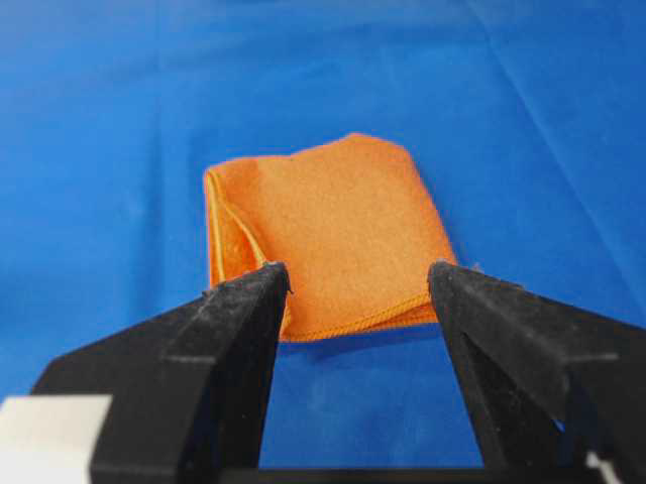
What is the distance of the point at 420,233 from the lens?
387 mm

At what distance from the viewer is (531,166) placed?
1.425ft

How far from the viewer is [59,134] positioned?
0.48 m

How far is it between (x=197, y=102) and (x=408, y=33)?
0.19 meters

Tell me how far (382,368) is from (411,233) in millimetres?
89

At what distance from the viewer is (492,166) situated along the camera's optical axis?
0.44 m

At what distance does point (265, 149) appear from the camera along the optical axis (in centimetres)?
45.5

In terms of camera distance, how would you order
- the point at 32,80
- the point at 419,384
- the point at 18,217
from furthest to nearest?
the point at 32,80, the point at 18,217, the point at 419,384

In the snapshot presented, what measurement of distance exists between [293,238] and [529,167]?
168 mm

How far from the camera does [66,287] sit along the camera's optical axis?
37.8 centimetres

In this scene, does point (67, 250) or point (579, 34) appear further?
point (579, 34)

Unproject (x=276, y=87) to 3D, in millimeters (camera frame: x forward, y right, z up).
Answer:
(504, -33, 126)

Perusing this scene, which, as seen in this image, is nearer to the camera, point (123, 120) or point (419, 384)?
point (419, 384)

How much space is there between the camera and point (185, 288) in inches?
14.69

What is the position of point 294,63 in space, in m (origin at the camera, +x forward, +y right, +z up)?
(0.526, -0.020, 0.151)

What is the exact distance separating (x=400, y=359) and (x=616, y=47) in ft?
1.14

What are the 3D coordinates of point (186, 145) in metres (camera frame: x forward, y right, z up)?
(0.461, -0.093, 0.074)

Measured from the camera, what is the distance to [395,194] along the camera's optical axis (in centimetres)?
40.6

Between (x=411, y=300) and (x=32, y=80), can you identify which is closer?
(x=411, y=300)

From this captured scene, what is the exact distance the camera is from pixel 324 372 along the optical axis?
0.34 m

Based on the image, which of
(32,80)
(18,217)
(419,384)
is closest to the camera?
(419,384)

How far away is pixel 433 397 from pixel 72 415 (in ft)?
0.89

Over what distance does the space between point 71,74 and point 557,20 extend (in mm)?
407
